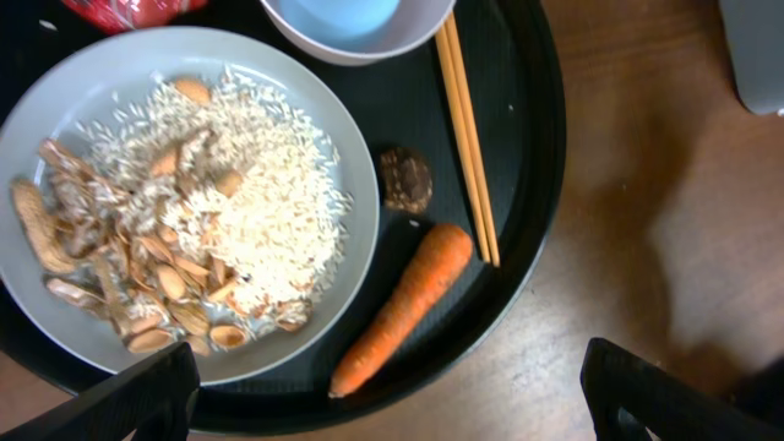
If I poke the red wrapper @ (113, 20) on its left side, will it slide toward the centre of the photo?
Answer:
Yes
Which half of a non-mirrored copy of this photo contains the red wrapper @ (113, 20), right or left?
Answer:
Left
